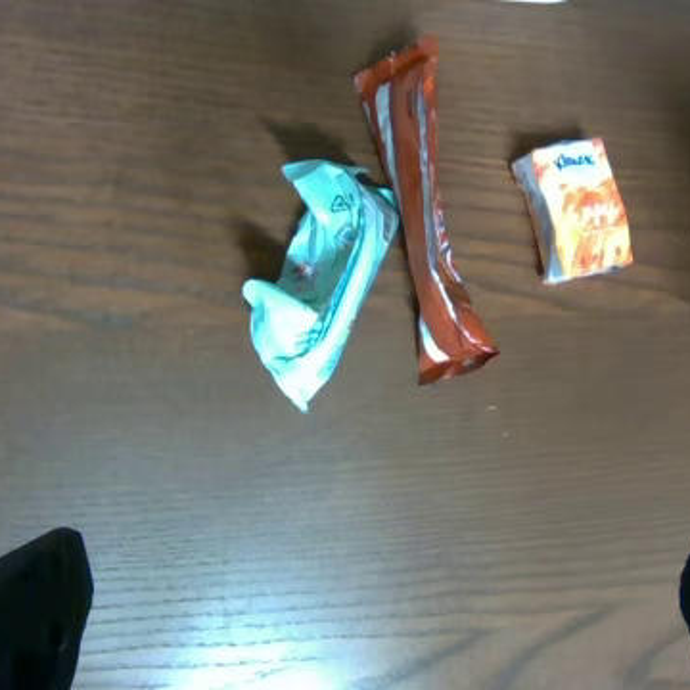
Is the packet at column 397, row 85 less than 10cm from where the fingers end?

no

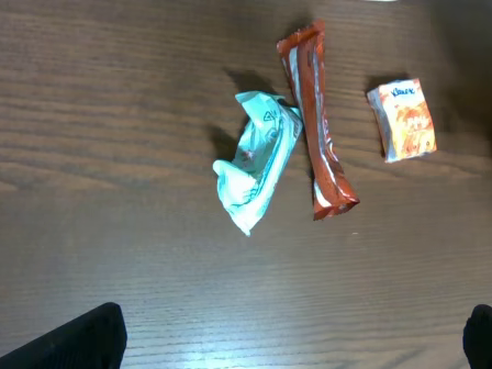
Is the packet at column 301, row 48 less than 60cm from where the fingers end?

yes

